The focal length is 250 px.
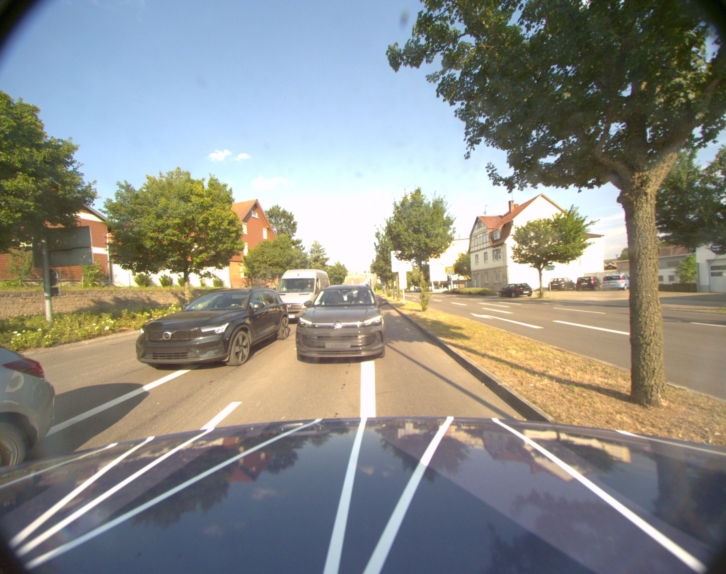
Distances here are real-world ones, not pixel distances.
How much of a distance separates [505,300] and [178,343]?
25.2 metres

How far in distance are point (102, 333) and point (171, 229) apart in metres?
6.20

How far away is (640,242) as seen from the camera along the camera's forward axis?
2450mm

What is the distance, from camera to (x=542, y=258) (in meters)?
23.7

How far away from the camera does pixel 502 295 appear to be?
1104 inches

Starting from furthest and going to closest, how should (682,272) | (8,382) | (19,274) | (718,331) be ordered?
(682,272) > (19,274) > (718,331) > (8,382)

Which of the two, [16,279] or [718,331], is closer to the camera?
[718,331]

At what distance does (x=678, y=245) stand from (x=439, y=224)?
1114 centimetres

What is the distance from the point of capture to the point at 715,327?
8241mm

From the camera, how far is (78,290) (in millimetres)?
16693

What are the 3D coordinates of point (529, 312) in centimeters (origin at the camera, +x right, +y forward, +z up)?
(890, 1376, -122)

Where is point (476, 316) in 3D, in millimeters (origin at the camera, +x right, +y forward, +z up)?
(5613, 12749, -1332)

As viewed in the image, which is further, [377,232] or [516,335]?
[377,232]

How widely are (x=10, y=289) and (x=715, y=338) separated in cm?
3130

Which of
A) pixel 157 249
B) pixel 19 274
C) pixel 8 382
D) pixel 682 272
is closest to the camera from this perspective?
pixel 8 382

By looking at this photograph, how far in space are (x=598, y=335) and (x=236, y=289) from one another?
101ft

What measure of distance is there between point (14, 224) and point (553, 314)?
2000cm

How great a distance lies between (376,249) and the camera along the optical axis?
24.4 metres

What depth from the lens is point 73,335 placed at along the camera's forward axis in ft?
27.7

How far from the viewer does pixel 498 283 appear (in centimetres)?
3514

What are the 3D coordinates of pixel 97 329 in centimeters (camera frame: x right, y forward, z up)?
(-915, 875, -137)

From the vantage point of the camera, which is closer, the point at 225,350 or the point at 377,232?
the point at 225,350

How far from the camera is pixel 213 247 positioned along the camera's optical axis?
50.7 feet
